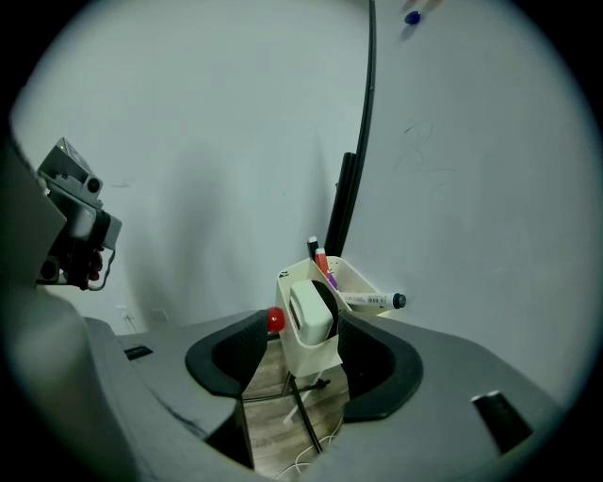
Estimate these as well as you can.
Q1. So how far away from us is the cream basket seen at (311,353) in this picture in cm?
A1. 10.8

Q2. So how far away from us is the marker seen at (371,301) in this picture in cm?
A2. 14.0

Q3. So how far away from us is the white eraser seen at (309,311) in this picture in cm?
A3. 10.8

Q4. So how far away from us is the red ball seen at (275,319) in this picture in cm?
A4. 14.9

Q5. So how far away from us is the spot at (403,200) in this picture in cm?
A5. 12.6

Q6. So how far away from us is the spot at (248,132) in this picture in cm?
A6. 46.9

